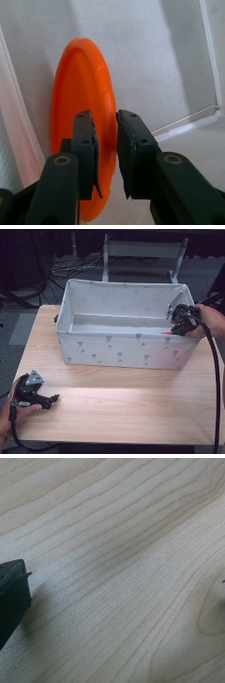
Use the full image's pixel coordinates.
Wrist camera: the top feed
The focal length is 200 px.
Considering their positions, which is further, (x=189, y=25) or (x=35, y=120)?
(x=189, y=25)

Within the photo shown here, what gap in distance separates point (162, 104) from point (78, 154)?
230 mm

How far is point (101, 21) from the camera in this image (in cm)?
25.2

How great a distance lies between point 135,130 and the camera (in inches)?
3.52

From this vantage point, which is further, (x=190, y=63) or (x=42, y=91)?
(x=190, y=63)

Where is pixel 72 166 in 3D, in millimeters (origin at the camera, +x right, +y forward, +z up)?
(-14, 68, -18)

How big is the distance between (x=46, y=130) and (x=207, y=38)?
25.5 centimetres

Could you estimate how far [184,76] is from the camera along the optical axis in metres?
0.298

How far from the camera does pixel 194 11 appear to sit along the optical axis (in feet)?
0.959

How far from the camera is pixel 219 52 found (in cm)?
29.9

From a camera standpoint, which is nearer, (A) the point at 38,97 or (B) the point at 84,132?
(B) the point at 84,132

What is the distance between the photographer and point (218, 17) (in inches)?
11.18

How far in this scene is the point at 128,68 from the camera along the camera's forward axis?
10.63 inches

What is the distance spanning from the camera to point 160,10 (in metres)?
0.276

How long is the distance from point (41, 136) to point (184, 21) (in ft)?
0.799

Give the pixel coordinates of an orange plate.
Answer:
(77, 80)

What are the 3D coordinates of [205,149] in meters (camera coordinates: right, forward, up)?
(0.113, 0.264, -0.045)

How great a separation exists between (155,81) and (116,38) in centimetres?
7.6
